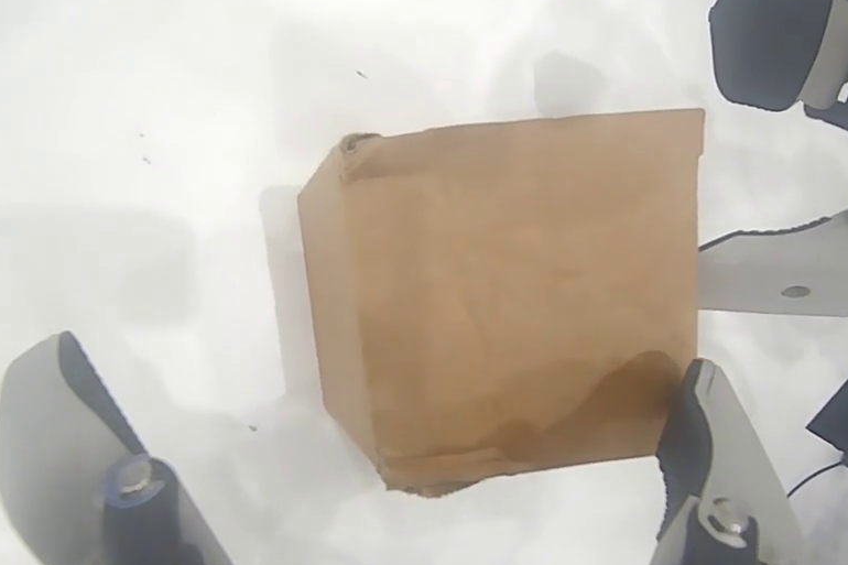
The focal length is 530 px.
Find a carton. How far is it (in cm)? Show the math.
Location: (496, 302)
Edges: (495, 123), (538, 471)
Size in the image = √((538 - 495)² + (471 - 123)²) = 351 px
Actual size ≈ 7.6 cm
Distance = focal length · actual size / size in the image = 530 · 7.6 / 351 = 11.5 cm
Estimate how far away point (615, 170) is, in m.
0.114
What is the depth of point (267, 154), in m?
0.177
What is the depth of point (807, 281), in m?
0.122
